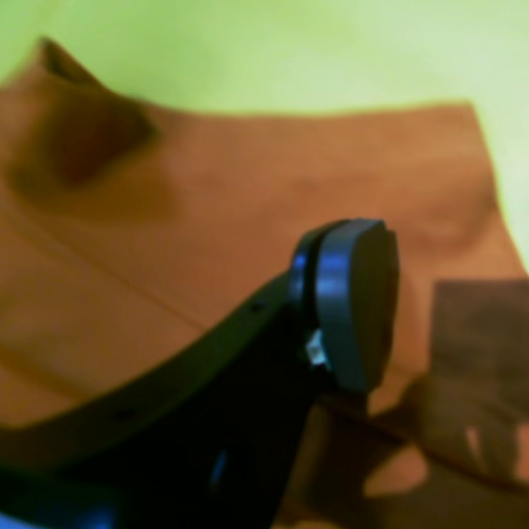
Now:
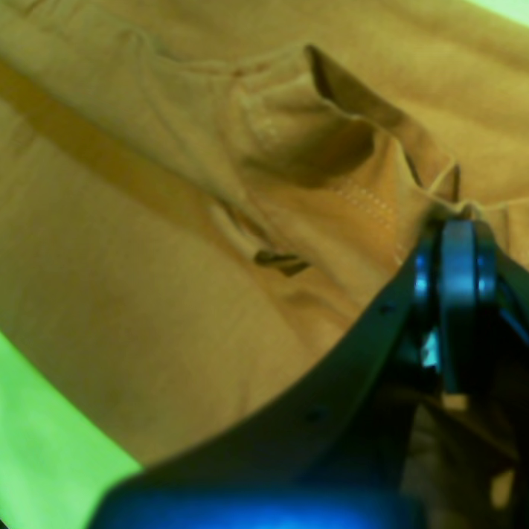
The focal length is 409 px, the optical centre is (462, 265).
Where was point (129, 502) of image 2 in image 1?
on the gripper
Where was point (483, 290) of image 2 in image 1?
moved
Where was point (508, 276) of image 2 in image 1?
on the gripper
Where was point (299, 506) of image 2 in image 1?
on the gripper
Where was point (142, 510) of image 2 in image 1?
on the gripper
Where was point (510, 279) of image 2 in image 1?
on the gripper
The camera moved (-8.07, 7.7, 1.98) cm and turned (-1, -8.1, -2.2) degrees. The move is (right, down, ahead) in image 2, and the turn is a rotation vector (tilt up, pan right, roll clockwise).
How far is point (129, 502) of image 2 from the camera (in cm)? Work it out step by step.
Same point in image 1: it moves with the camera, so can't triangulate
Depth by eye ~ 3.6 cm
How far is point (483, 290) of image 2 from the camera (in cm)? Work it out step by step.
Same point in image 1: it moved, so can't triangulate
Depth by eye ~ 9.1 cm
